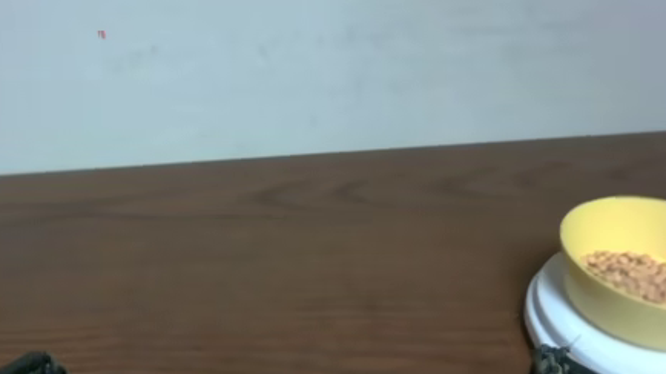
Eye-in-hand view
How far does the camera sit from the point at <197, 45>? -> 21.9 inches
How far back from the lens is the point at <276, 207>? -> 20.7 inches
Find the distance between the point at <89, 345> and the camera. -> 14.1 inches
whats closer to the camera the point at <484, 311> or the point at <484, 256> -> the point at <484, 311>
distance from camera to the point at <491, 354>? -> 14.0 inches
the depth at the point at <318, 175>? -> 23.1 inches
Distance of the point at <197, 45> relative to the point at <484, 311>? -> 16.0 inches
Quick check: how far is the point at <89, 345> from the point at <484, 256>? -> 13.2 inches
